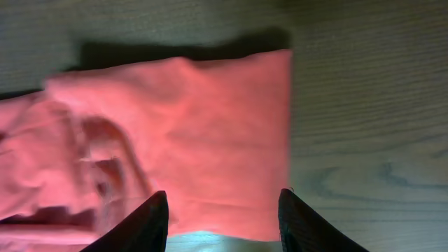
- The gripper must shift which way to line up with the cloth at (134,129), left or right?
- Left, I think.
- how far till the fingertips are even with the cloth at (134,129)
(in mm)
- 114 mm.
